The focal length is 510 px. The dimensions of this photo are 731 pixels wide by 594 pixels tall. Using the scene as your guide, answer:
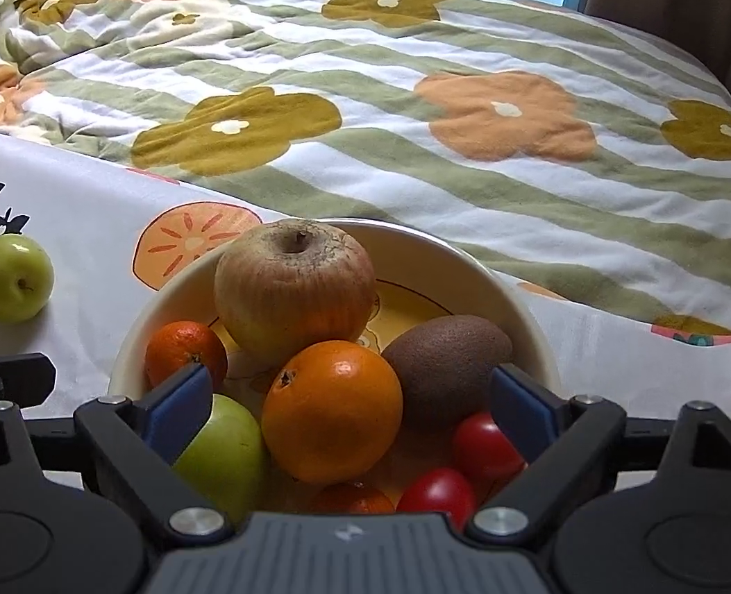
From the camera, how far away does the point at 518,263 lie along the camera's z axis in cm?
54.0

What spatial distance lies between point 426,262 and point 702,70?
1070 millimetres

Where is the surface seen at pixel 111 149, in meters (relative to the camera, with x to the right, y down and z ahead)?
(-0.385, -0.218, 0.694)

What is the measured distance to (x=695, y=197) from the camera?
0.59 metres

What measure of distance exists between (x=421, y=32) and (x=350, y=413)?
90.0 centimetres

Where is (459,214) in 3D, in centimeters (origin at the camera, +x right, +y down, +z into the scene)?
(11.0, -9.5, 59.2)

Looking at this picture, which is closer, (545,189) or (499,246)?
(499,246)

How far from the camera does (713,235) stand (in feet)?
1.79

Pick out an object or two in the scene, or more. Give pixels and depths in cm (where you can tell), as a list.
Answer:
- green apple (225,451): 17.7 cm
- kiwi (448,371): 21.3 cm
- small mandarin (185,354)
- big brownish apple (295,291): 20.9 cm
- cream bowl (475,292): 25.6 cm

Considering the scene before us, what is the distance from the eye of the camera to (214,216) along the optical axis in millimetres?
328

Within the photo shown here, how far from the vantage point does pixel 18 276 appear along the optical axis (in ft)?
0.80

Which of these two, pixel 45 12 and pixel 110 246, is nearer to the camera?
pixel 110 246

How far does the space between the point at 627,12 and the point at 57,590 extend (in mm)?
1419

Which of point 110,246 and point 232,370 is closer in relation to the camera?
point 232,370

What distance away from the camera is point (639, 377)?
0.831 feet

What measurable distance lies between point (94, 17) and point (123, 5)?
0.07m

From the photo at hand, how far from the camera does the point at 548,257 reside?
0.54 meters

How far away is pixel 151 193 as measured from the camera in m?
0.34
